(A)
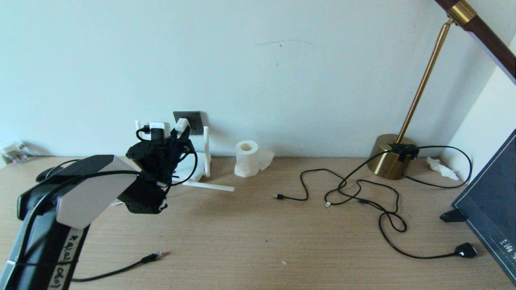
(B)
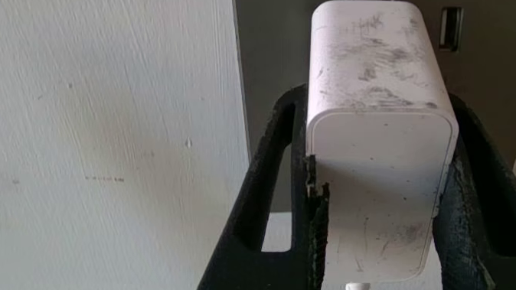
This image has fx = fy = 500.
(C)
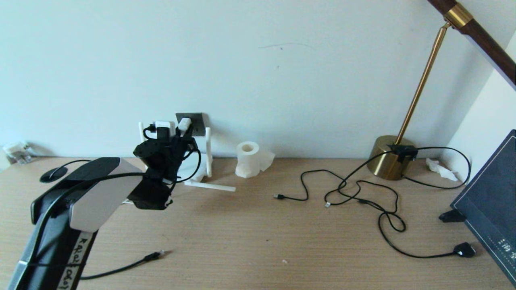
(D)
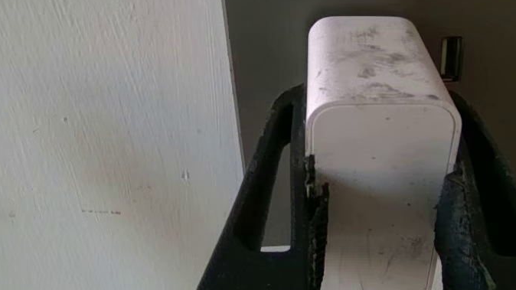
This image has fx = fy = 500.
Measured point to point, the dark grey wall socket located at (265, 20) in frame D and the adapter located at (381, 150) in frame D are six centimetres apart.
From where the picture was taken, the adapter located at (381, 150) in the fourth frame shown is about ten centimetres away.
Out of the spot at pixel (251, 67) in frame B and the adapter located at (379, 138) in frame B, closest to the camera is the adapter located at (379, 138) in frame B.
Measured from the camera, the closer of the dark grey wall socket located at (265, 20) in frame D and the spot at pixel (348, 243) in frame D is the spot at pixel (348, 243) in frame D.
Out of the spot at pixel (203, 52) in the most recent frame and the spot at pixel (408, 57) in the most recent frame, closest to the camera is the spot at pixel (408, 57) in the most recent frame.
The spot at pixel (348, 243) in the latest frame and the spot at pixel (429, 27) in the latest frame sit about six centimetres from each other.
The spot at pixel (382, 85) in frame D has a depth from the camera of ten centimetres.
